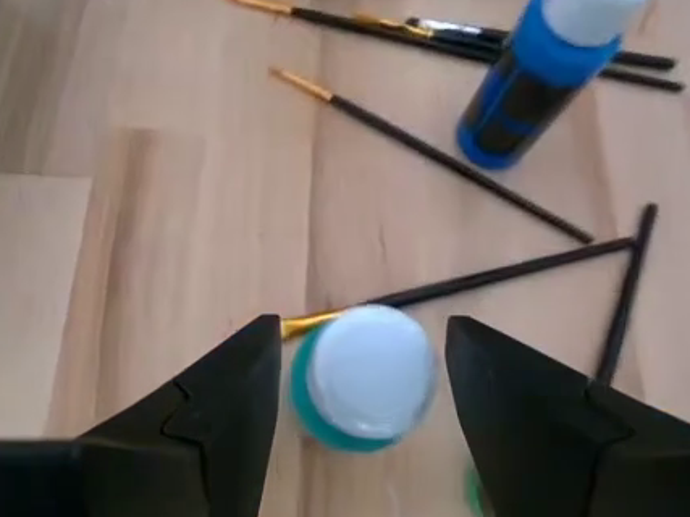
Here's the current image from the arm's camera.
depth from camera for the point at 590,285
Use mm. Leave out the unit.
226
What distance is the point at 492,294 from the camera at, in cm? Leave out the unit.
21.8
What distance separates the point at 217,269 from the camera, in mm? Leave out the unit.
205
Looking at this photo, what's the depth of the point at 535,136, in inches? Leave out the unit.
8.4
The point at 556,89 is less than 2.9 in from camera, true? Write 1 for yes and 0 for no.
0
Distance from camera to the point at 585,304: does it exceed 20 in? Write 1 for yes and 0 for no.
0
